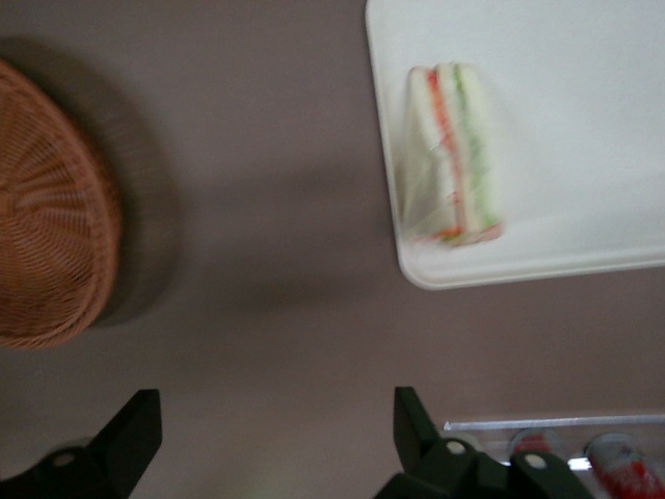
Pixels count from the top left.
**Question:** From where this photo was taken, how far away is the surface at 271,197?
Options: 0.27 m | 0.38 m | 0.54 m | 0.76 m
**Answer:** 0.38 m

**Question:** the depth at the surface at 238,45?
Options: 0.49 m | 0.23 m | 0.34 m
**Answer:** 0.34 m

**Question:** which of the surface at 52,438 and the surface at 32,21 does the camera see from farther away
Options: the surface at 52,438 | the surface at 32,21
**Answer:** the surface at 52,438

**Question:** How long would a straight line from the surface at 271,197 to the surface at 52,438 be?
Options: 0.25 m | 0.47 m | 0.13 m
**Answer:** 0.47 m

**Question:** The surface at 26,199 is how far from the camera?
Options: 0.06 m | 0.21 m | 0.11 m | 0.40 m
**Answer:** 0.40 m

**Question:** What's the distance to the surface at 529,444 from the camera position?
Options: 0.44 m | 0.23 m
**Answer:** 0.44 m

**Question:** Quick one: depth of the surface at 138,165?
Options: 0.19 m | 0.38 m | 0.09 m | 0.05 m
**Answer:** 0.38 m

